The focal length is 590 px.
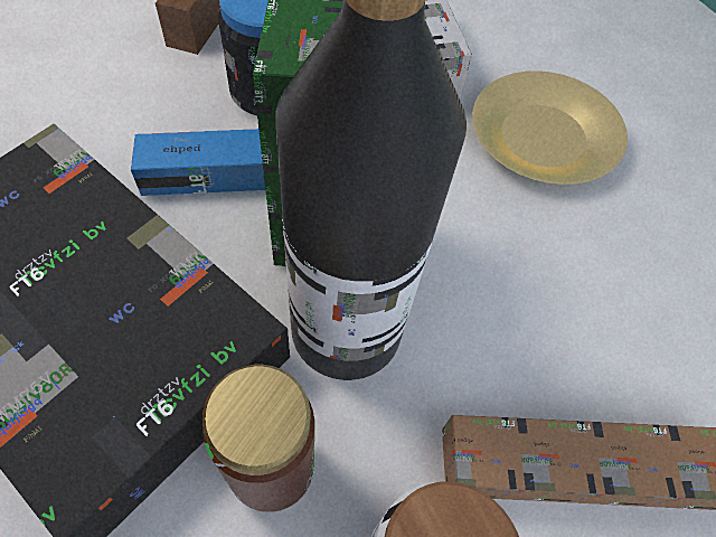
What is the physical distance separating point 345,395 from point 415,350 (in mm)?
67

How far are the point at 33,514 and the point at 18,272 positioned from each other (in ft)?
0.56

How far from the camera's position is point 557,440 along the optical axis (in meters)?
0.40

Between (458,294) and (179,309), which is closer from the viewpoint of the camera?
(179,309)

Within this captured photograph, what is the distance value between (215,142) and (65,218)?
0.14 metres

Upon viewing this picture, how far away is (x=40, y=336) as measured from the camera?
39.5 centimetres

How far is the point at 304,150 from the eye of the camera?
254mm

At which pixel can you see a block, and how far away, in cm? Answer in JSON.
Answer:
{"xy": [187, 22], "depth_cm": 59.1}

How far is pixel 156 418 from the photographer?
1.224ft

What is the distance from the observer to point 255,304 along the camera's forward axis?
1.374 ft

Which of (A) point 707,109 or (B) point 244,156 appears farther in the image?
(A) point 707,109

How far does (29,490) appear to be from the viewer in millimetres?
346

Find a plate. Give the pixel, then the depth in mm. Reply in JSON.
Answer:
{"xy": [549, 128], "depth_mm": 594}

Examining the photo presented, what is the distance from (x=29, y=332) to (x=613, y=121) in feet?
1.77

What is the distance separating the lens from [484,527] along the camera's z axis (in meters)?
0.30

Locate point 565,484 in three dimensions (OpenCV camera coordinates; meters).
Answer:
(0.132, 0.138, 0.390)

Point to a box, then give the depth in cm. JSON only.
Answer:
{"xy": [596, 462], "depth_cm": 39.8}

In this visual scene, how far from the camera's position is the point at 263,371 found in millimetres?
319

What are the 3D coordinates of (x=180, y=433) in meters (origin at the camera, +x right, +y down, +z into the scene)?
(-0.114, 0.106, 0.375)

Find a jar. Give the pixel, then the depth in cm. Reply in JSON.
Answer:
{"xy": [261, 436], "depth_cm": 30.2}

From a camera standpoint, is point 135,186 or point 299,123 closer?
point 299,123
